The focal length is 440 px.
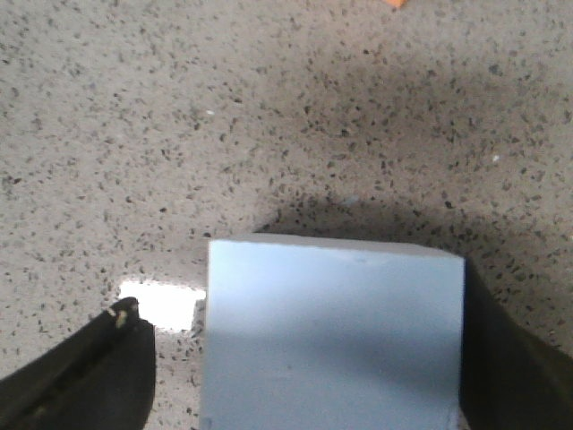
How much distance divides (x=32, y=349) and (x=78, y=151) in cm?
7.6

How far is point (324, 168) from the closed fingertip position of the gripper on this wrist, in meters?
0.064

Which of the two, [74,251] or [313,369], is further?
[74,251]

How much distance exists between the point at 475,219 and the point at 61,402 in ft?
0.443

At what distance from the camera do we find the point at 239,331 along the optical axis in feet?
0.329

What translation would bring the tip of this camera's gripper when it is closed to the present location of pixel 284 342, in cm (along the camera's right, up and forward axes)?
(-0.3, 0.1, -1.7)

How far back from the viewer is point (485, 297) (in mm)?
106

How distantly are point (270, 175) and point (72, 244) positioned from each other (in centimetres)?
8.0

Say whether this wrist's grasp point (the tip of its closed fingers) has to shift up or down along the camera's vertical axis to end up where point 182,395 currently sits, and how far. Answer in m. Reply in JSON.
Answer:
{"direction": "down", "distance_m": 0.037}

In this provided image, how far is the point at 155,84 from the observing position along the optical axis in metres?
0.168

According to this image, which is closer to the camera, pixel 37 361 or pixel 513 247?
pixel 37 361

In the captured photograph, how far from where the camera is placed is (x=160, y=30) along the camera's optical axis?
0.168 meters

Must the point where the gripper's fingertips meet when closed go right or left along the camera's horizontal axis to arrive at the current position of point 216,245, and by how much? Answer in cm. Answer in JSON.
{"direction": "left", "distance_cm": 1.9}

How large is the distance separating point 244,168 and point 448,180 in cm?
7.3

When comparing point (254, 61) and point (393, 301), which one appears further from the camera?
point (254, 61)

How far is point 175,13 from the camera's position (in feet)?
0.551

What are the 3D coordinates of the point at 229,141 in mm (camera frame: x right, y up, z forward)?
(-20, 24, 164)

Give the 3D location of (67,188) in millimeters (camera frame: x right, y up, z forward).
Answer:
(-82, 6, 169)

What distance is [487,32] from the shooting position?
0.158 metres

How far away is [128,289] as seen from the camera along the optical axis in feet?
0.542

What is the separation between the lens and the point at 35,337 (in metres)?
0.167

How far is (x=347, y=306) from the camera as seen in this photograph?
0.099 meters

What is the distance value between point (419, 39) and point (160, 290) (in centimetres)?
13.1

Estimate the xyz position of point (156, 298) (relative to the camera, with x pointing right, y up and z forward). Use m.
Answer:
(-0.047, -0.035, 0.164)

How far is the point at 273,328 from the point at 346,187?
0.240 feet
